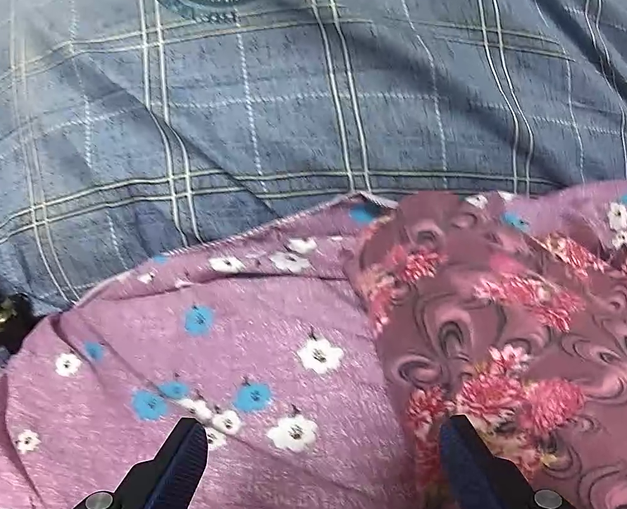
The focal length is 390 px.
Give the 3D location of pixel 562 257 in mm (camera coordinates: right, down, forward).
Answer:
(178, -5, 242)

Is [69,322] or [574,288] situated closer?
[574,288]

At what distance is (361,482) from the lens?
15.4 cm

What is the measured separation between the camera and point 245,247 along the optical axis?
0.301m

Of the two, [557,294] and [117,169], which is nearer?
[557,294]

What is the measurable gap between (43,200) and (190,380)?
22.7 cm

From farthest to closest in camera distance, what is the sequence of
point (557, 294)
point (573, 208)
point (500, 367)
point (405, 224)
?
point (573, 208) → point (405, 224) → point (557, 294) → point (500, 367)

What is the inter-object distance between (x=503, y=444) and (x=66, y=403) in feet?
0.798

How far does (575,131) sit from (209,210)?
0.349 metres

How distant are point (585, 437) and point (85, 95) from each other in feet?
1.346

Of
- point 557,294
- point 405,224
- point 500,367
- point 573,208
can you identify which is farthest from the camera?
point 573,208

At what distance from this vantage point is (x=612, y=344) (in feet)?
0.478

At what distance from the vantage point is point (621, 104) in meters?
0.308

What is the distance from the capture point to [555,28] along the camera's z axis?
0.294m

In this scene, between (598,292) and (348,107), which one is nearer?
(598,292)

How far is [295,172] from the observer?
307 millimetres

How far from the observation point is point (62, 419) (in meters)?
0.189

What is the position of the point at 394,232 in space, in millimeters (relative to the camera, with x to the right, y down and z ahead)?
(48, -14, 230)

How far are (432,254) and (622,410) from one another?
12.3cm

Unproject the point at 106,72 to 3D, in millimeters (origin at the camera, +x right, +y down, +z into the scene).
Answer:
(-178, -168, 284)

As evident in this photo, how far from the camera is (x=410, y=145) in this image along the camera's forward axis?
1.020 feet

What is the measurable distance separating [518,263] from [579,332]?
55 mm

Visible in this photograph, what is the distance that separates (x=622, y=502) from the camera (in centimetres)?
8.6
